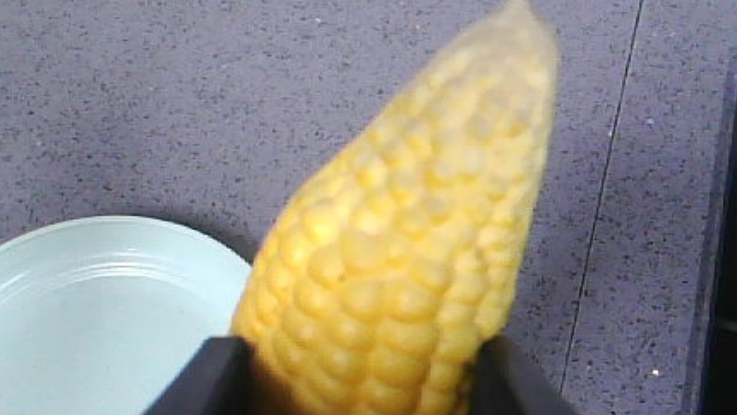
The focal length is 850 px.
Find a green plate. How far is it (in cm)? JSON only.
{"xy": [55, 338], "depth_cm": 40.8}
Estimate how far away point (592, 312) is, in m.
0.416
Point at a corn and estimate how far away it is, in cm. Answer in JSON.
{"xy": [383, 282], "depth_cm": 10.4}
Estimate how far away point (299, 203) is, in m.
0.117
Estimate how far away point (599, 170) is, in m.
0.455
